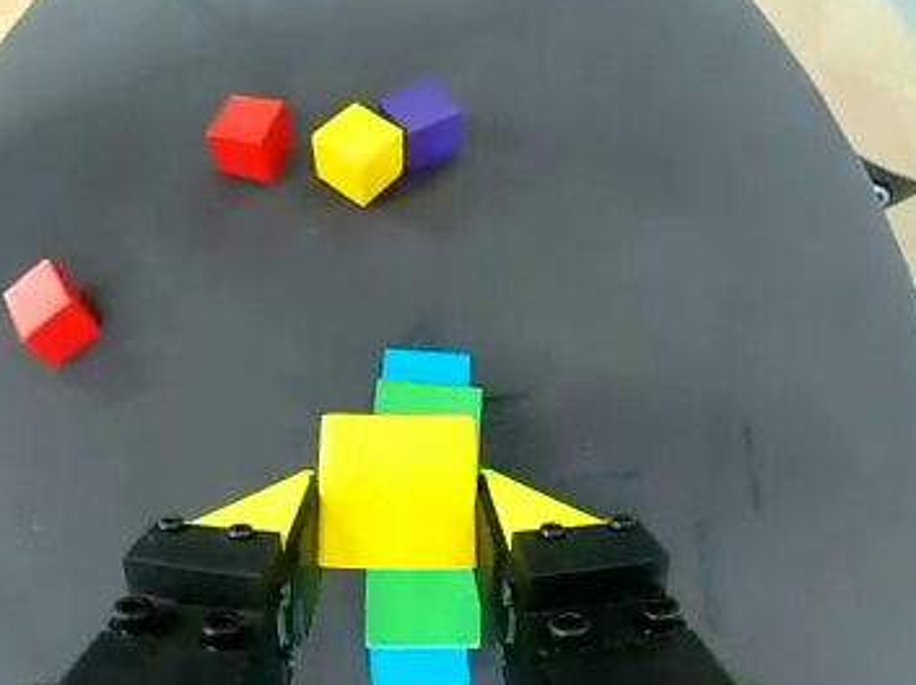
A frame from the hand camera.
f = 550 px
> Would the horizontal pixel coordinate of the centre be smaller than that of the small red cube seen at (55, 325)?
no
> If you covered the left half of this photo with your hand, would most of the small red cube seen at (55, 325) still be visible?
no
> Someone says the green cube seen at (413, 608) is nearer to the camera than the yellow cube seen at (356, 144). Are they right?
yes
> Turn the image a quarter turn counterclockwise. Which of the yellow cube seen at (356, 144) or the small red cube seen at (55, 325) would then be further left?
the yellow cube
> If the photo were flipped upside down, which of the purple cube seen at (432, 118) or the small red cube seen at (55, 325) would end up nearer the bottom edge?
the purple cube
